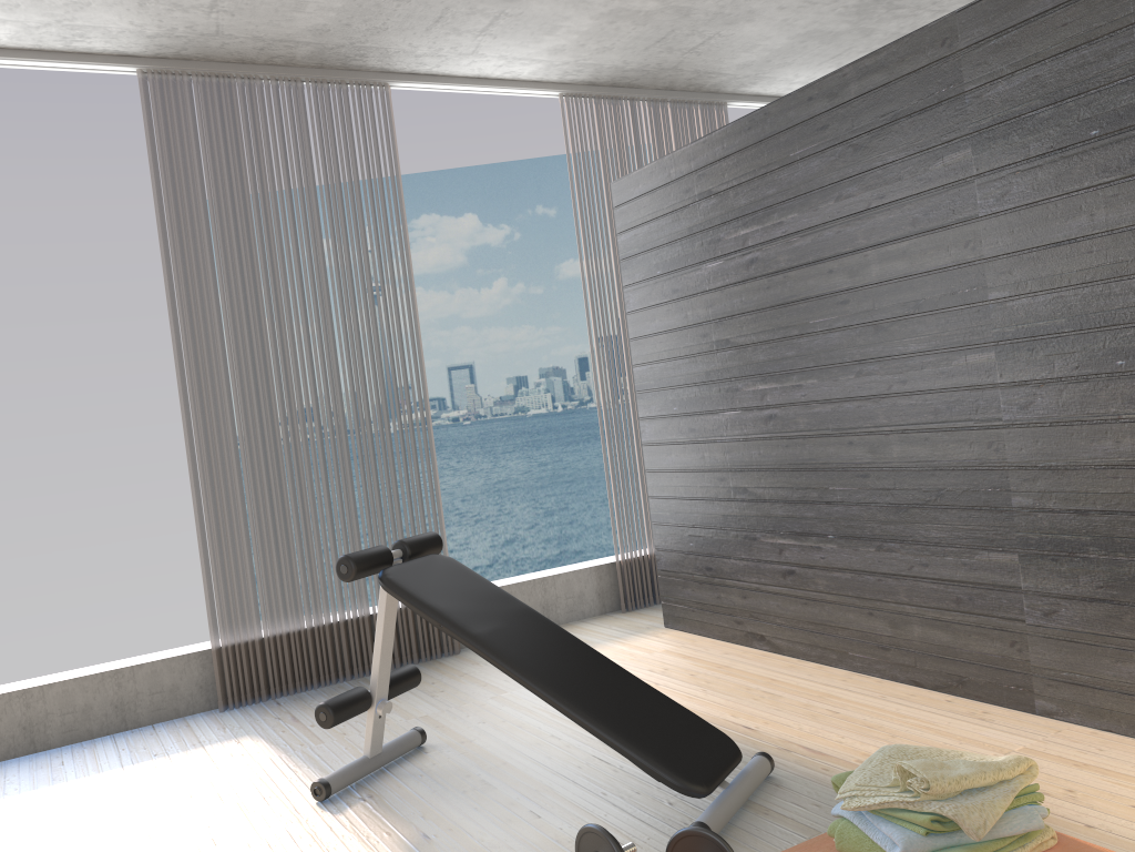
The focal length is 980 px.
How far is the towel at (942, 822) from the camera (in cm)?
229.5
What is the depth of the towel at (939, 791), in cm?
226.8
